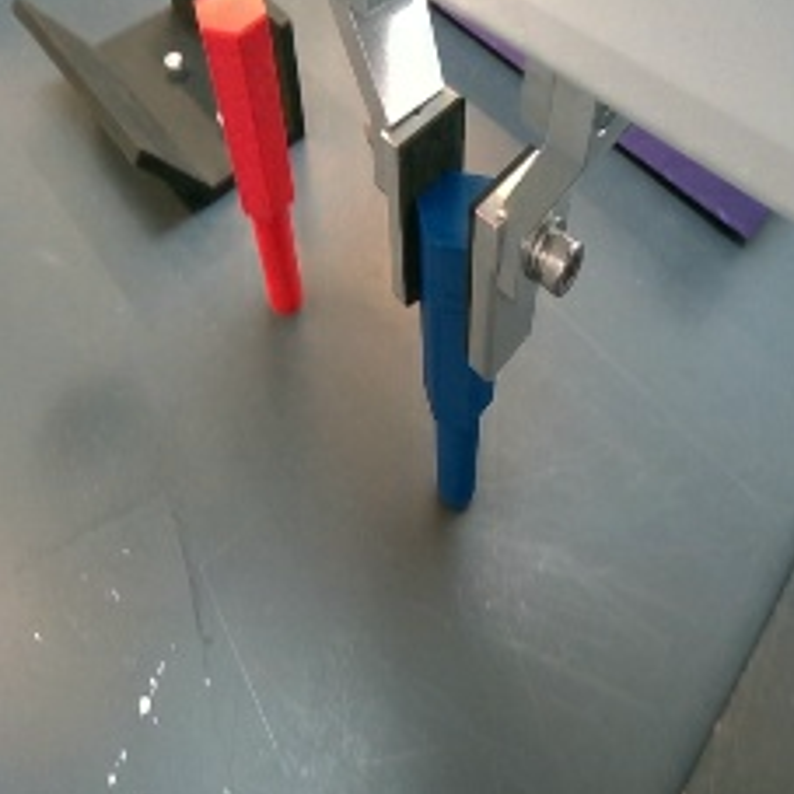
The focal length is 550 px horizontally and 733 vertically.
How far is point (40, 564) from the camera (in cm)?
19.6
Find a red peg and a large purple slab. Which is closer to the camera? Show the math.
Red peg: at (232, 22), depth ≈ 16.1 cm
Large purple slab: at (736, 211), depth ≈ 26.7 cm
Depths: 16.1 < 26.7
Answer: red peg
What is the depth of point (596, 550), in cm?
20.7
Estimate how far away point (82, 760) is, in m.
0.17
